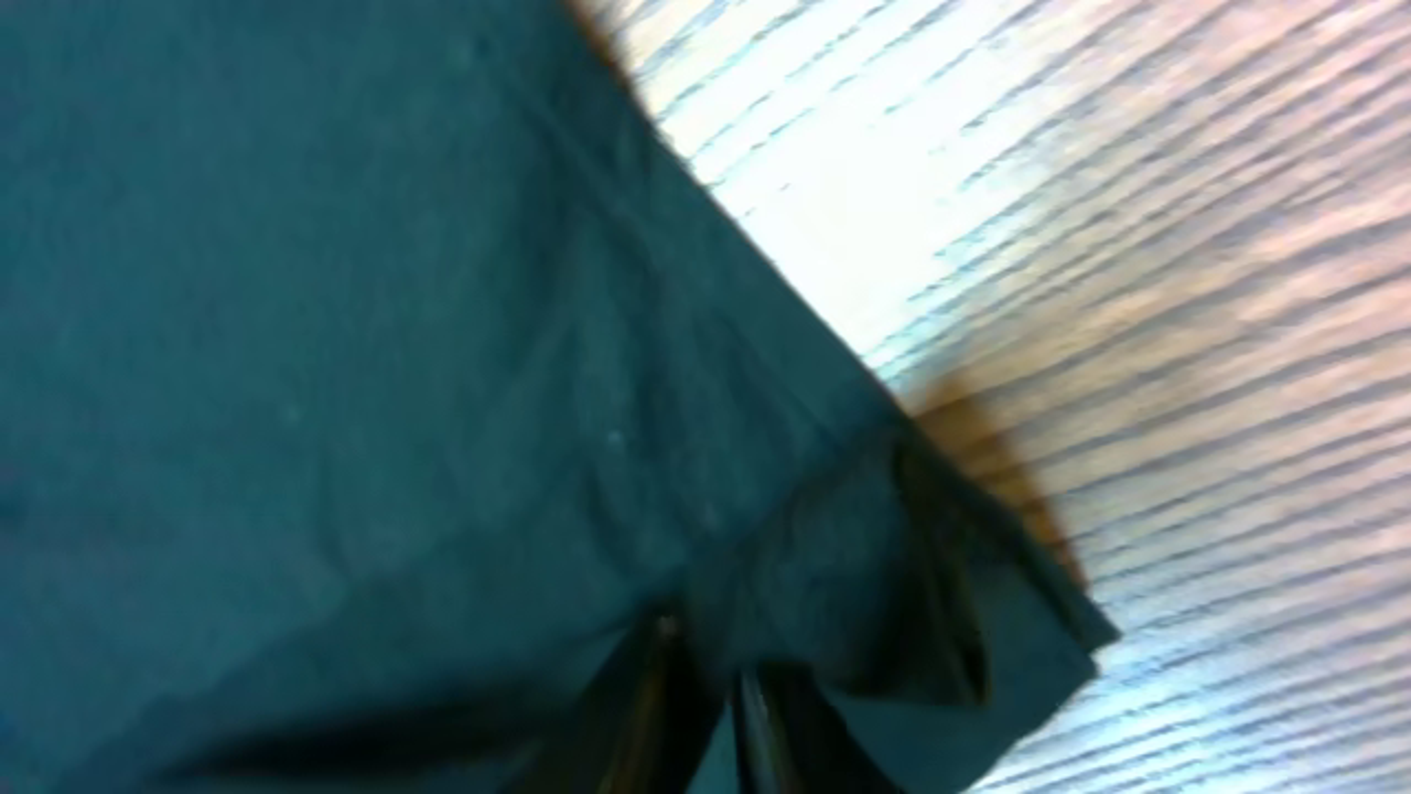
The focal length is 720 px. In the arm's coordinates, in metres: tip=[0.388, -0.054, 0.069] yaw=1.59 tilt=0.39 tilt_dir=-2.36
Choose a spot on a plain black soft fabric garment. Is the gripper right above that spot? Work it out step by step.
Plain black soft fabric garment: at (433, 404)
Spot straight below the gripper: (789, 497)
Error right in the image ≈ -0.095 m
Error up in the image ≈ 0.018 m
Image right, in the arm's axes = (cos(yaw), sin(yaw)) = (cos(1.59), sin(1.59)) = (-0.019, 1.000)
Image up, in the arm's axes = (-sin(yaw), cos(yaw)) = (-1.000, -0.019)
Move = error right × image right + error up × image up = -0.095 × (-0.019, 1.000) + 0.018 × (-1.000, -0.019) = (-0.016, -0.095) m
Goal = tip + move = (0.388, -0.054) + (-0.016, -0.095) = (0.372, -0.149) m
Distance to move = √((-0.016)² + (-0.095)²) = 0.096 m
Lined up (within 0.02 m)? 0.096 ≥ 0.02, so no
